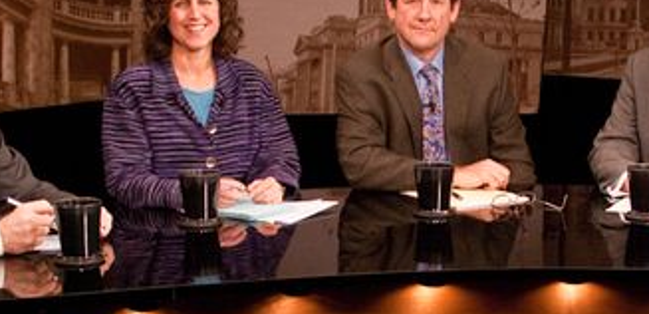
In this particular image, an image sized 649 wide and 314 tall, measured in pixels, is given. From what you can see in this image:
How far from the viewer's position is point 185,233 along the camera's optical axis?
3.14m

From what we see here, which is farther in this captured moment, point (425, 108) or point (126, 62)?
point (126, 62)

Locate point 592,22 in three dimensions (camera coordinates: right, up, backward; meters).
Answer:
(1.14, 0.57, -6.02)

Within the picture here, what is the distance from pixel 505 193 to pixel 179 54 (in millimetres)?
1006

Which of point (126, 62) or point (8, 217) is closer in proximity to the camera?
point (8, 217)

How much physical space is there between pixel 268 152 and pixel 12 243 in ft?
4.10

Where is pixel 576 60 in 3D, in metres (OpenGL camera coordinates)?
(1.08, 0.42, -6.11)

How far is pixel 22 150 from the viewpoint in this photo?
5.36 meters

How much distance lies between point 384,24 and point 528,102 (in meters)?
0.70

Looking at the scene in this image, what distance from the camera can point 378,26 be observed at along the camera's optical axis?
19.6 feet

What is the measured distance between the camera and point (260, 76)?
13.5ft

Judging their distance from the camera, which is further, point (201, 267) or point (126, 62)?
point (126, 62)

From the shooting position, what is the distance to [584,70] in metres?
6.10

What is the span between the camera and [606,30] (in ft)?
19.6

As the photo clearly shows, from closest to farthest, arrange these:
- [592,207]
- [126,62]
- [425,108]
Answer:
[592,207]
[425,108]
[126,62]

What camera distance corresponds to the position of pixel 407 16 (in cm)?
404

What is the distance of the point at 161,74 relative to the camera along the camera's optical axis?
394 cm

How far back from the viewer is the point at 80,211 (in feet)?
9.12

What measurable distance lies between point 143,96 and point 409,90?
2.54 ft

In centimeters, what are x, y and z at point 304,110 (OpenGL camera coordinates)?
(-8, 19, -593)

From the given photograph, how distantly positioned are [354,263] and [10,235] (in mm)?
679

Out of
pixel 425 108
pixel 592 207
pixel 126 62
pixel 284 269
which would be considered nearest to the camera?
pixel 284 269

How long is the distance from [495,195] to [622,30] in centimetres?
256
